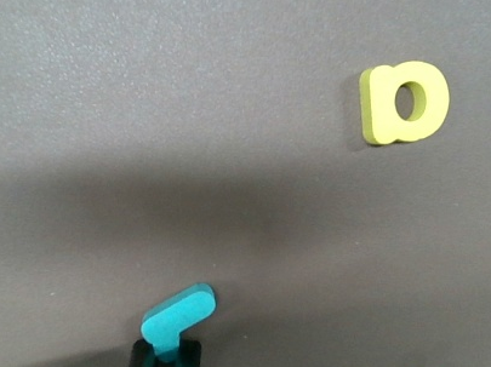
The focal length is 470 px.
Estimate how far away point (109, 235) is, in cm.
15.0
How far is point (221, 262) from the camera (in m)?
0.154
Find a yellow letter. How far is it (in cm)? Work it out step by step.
Location: (381, 82)
Endpoints: (361, 107), (449, 97)
Span in pixels = sqrt((449 - 361)^2 + (107 - 97)^2) = 89 px
Actual span: about 2.7 cm
Distance = focal length * actual span / span in pixels = 470 * 2.7 / 89 = 14.3 cm
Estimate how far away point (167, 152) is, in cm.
14.8
